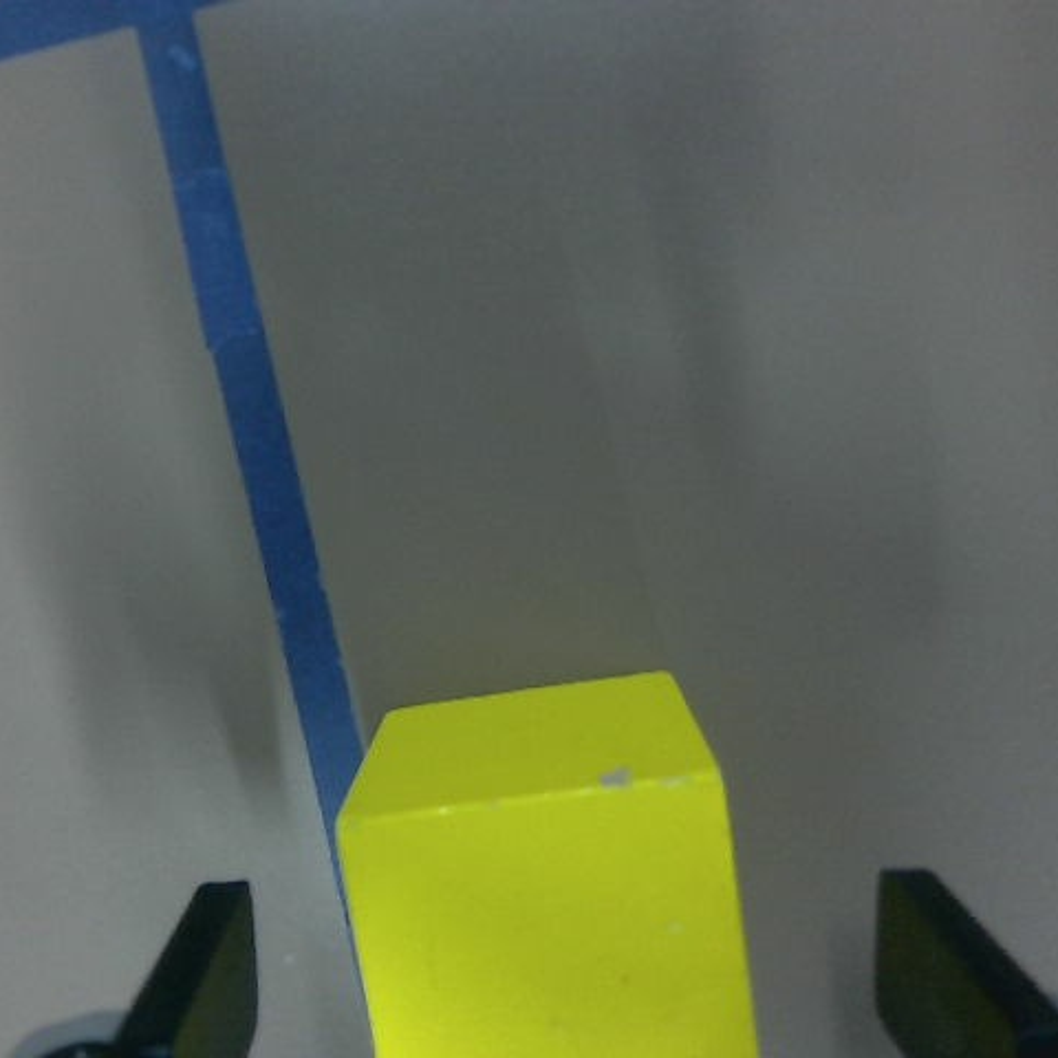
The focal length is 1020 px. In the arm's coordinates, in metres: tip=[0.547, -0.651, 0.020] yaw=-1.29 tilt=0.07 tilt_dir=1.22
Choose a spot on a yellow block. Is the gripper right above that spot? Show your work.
Yellow block: pixel (538, 884)
Spot straight below the gripper: (559, 899)
Gap right in the picture ≈ -0.002 m
Gap up in the picture ≈ 0.013 m
Picture right, in the arm's axes = (cos(yaw), sin(yaw)) = (cos(-1.29), sin(-1.29)) = (0.277, -0.961)
Picture up, in the arm's axes = (-sin(yaw), cos(yaw)) = (0.961, 0.277)
Move = gap right · picture right + gap up · picture up = -0.002 · (0.277, -0.961) + 0.013 · (0.961, 0.277) = (0.012, 0.006) m
Goal = tip + move = (0.547, -0.651) + (0.012, 0.006) = (0.559, -0.645) m
Distance to move = √(0.012² + 0.006²) = 0.013 m
Lined up (within 0.02 m)? 0.013 < 0.02, so yes
